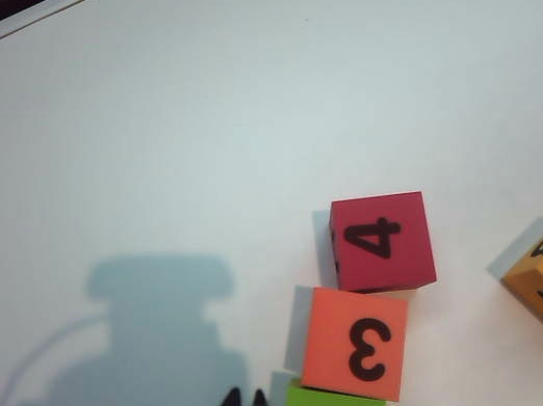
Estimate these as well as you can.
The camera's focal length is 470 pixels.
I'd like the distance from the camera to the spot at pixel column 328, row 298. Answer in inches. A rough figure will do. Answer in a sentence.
Relative to the camera, the spot at pixel column 328, row 298 sits at a depth of 10 inches.
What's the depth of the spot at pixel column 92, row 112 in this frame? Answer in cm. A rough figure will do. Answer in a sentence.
Looking through the camera, the spot at pixel column 92, row 112 is about 35 centimeters away.
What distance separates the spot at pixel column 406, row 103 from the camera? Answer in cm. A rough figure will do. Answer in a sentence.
The estimated depth of the spot at pixel column 406, row 103 from the camera is 33 centimeters.
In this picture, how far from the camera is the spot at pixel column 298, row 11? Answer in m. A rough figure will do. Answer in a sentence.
The depth of the spot at pixel column 298, row 11 is 0.35 meters.
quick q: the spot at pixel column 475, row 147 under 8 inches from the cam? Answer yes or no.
no
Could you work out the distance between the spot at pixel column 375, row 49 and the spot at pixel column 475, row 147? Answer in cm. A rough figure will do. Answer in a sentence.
The 3D distance between the spot at pixel column 375, row 49 and the spot at pixel column 475, row 147 comes to 10 centimeters.
